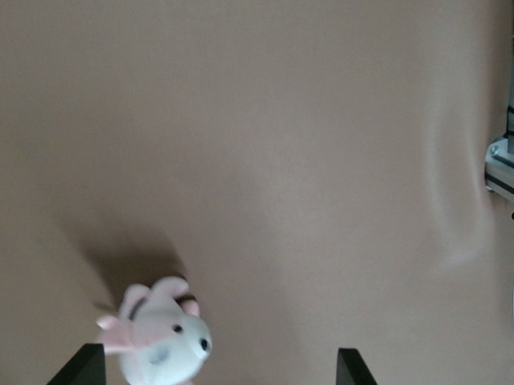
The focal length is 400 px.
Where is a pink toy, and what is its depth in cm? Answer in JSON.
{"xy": [159, 337], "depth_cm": 45.0}
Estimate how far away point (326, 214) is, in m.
0.558
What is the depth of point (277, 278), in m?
0.604
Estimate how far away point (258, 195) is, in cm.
53.4
